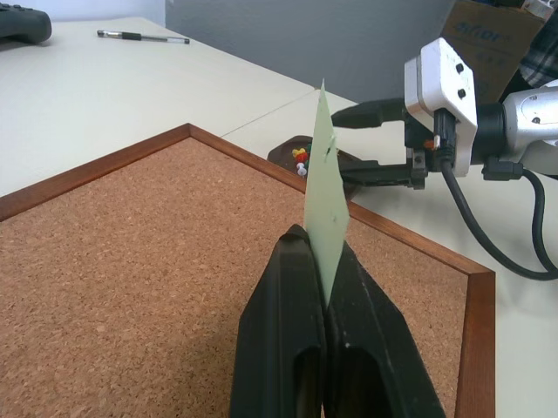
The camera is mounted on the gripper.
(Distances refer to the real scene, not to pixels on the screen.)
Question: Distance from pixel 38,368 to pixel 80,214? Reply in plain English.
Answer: 4 inches or so.

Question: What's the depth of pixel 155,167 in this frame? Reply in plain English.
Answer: Approximately 11 inches.

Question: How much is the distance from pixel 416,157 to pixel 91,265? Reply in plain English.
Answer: 9 inches or so.

